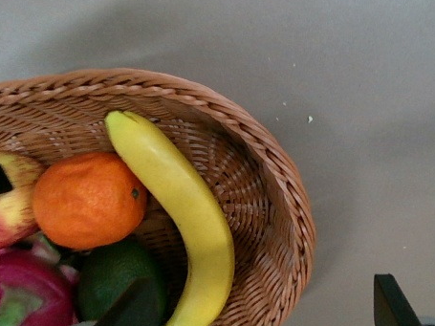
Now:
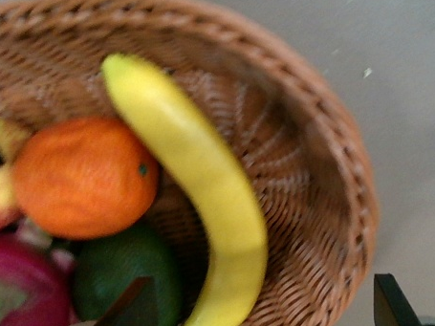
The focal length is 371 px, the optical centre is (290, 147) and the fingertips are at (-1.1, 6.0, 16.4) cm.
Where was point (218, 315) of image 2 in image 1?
[194, 314]
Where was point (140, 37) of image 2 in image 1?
[134, 99]
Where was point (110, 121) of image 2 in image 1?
[110, 156]
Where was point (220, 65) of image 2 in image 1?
[196, 117]
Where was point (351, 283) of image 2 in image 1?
[297, 286]
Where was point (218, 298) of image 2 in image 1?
[194, 300]
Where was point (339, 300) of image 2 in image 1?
[289, 300]
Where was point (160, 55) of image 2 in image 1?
[149, 109]
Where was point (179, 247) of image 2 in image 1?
[164, 260]
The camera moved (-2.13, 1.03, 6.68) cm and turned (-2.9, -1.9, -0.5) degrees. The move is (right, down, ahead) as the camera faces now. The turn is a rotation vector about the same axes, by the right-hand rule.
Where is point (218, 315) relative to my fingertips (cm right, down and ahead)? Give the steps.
In image 1: (194, 314)
Lens distortion: small
With the camera's turn undone = (194, 314) rotated by (2.9, 1.9, 0.5) degrees = (208, 290)
Parallax in y = 290 - 315 = -25 px
Pixels from centre = 290 - 147 = 143 px
Depth = (focal length * move down - pixels from centre * move ahead) / parallax = (371 * 1.03 - 143 * 6.68) / (-25) = (382.13 - 955.24) / (-25) = -573.11 / (-25) = 22.9 cm
Right of the camera = (x - centre x) * depth / focal length = (218 - 290) * 22.9 / 371 = -4.4 cm
Down from the camera = (y - centre y) * depth / focal length = (315 - 147) * 22.9 / 371 = 10.4 cm
Offset = (right, down, depth) - fingertips = (-4.4, 10.4, 22.9) - (-1.1, 6.0, 16.4) = (-3.3, 4.4, 6.5) cm
Between the fingers? no
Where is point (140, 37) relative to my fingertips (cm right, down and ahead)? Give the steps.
In image 1: (134, 99)
Lens distortion: small
With the camera's turn undone = (134, 99) rotated by (2.9, 1.9, 0.5) degrees = (148, 79)
Parallax in y = 79 - 37 = 42 px
Pixels from centre = 79 - 147 = -68 px
Depth = (focal length * move down - pixels from centre * move ahead) / parallax = (371 * 1.03 - (-68) * 6.68) / 42 = (382.13 - (-454.24)) / 42 = 836.37 / 42 = 19.9 cm
Right of the camera = (x - centre x) * depth / focal length = (140 - 290) * 19.9 / 371 = -8.0 cm
Down from the camera = (y - centre y) * depth / focal length = (37 - 147) * 19.9 / 371 = -5.9 cm
Offset = (right, down, depth) - fingertips = (-8.0, -5.9, 19.9) - (-1.1, 6.0, 16.4) = (-6.9, -11.9, 3.5) cm
Between the fingers? no
